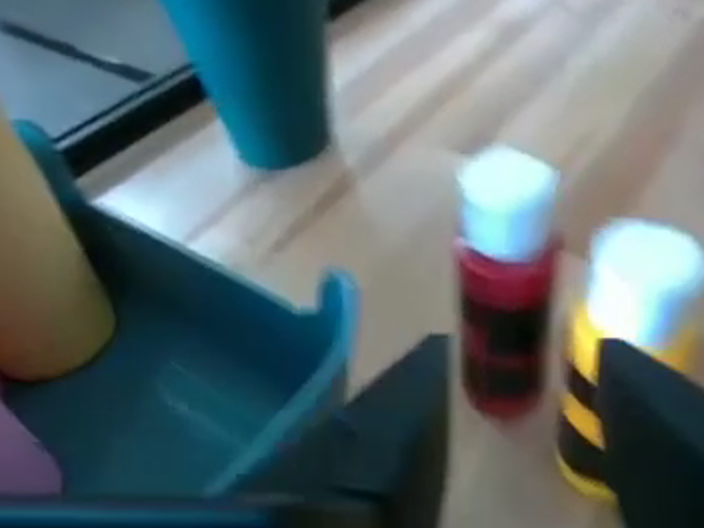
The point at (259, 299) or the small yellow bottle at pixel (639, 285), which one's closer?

The small yellow bottle at pixel (639, 285) is nearer.

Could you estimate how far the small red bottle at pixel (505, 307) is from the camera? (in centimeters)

Depth: 19.3 centimeters.

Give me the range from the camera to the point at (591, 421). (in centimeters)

18.0 centimeters or so.

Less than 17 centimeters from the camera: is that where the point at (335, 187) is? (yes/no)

no

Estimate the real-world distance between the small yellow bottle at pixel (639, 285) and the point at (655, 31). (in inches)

About 15.3 inches, straight-line.

